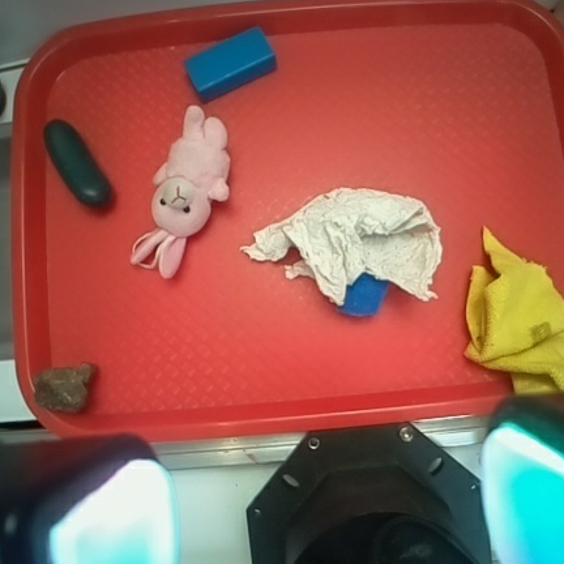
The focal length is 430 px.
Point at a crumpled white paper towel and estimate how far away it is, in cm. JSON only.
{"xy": [354, 243], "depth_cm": 27.6}
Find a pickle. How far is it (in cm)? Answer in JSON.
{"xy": [78, 162], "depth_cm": 29.6}
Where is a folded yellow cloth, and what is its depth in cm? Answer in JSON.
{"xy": [524, 323], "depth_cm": 28.2}
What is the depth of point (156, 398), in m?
0.295
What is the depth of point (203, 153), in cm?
28.7
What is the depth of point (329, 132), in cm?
30.9
